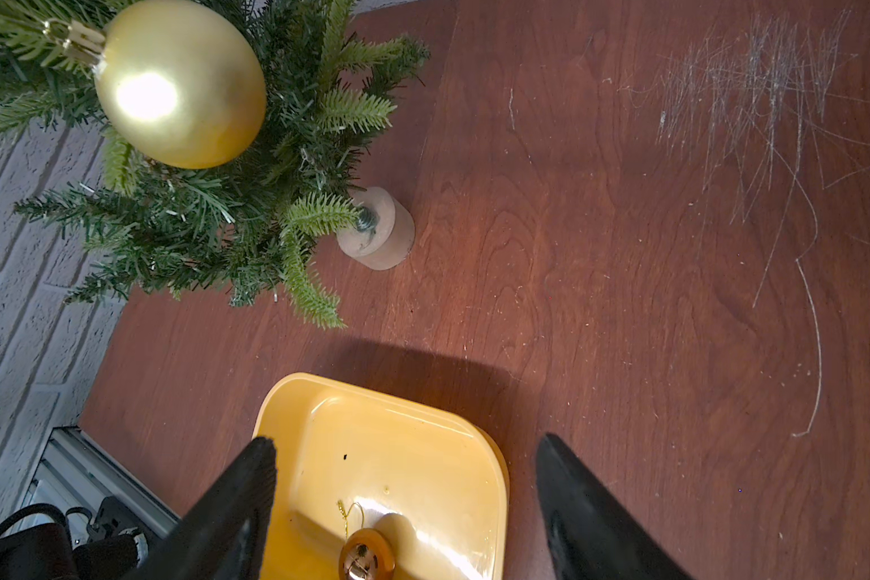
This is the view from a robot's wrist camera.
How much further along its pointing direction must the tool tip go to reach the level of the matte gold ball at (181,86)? 2.9 inches more.
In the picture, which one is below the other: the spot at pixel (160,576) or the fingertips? The spot at pixel (160,576) appears below the fingertips in the picture.
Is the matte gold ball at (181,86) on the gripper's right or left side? Left for the matte gold ball at (181,86).
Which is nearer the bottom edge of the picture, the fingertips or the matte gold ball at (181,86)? The fingertips are nearer the bottom of the picture than the matte gold ball at (181,86).
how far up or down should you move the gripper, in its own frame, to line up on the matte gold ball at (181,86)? Shift 2.9 inches up.
